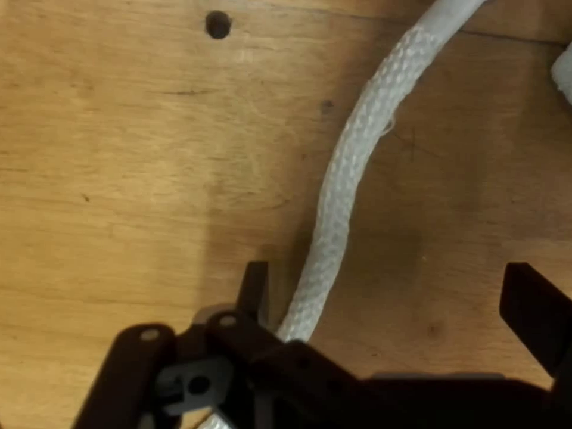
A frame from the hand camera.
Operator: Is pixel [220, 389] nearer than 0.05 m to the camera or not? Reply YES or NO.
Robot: NO
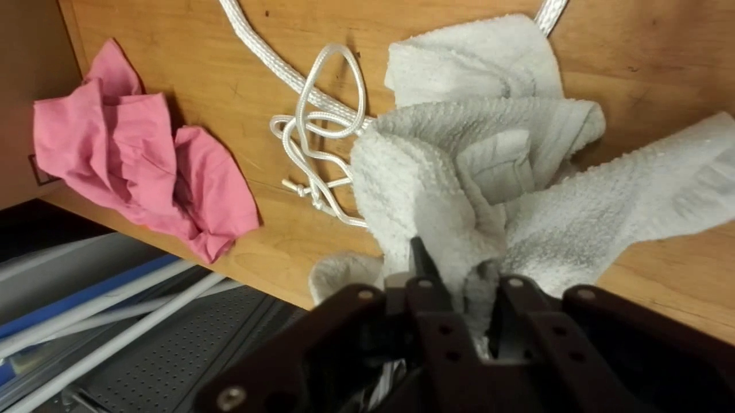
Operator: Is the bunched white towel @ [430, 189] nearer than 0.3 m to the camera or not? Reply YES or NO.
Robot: YES
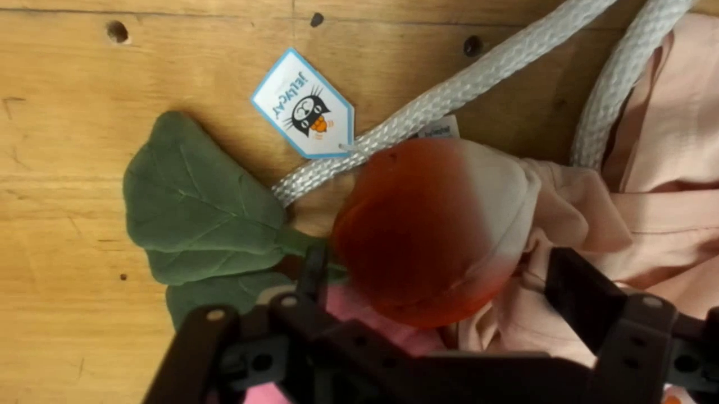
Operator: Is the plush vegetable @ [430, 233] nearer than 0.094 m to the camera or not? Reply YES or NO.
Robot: NO
